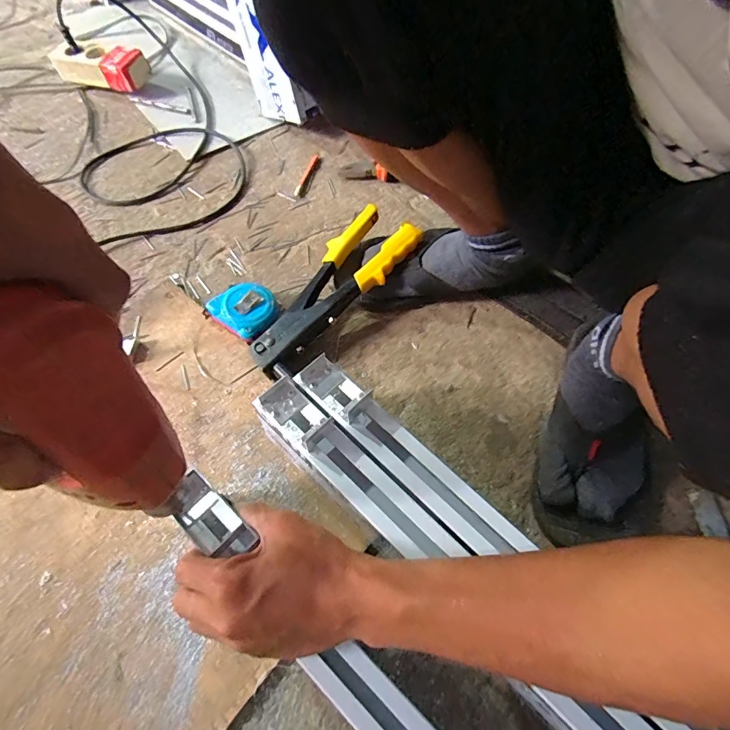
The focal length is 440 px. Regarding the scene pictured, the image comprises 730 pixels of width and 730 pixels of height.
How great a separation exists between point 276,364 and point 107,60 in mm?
598

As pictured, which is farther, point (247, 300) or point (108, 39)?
point (108, 39)

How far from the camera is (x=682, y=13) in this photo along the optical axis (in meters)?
0.198

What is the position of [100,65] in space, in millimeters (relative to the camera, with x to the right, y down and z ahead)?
(-412, -467, 681)

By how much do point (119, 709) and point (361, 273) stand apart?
0.450 meters

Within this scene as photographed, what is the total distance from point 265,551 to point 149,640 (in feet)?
0.597

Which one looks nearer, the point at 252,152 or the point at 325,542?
the point at 325,542

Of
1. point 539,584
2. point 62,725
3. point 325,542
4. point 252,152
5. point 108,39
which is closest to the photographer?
point 539,584

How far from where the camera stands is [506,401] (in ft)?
1.616

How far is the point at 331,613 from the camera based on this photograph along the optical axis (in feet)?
0.868

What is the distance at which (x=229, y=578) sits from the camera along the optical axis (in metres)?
0.263

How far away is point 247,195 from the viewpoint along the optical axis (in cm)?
63.6

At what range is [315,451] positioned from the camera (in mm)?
345

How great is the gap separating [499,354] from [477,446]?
0.124 metres

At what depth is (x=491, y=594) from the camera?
8.92 inches

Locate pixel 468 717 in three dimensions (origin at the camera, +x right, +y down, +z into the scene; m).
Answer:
(0.084, 0.285, 0.353)

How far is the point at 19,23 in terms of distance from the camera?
83.4 cm

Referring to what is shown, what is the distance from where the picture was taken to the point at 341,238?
54.2cm

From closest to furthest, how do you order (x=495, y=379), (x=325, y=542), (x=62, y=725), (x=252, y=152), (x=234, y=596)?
(x=234, y=596), (x=325, y=542), (x=62, y=725), (x=495, y=379), (x=252, y=152)

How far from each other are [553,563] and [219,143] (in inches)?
28.18

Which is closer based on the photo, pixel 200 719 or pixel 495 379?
pixel 200 719

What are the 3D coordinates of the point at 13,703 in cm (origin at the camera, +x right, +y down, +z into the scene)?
(-27.1, 26.1, 33.7)

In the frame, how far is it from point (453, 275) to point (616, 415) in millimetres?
225
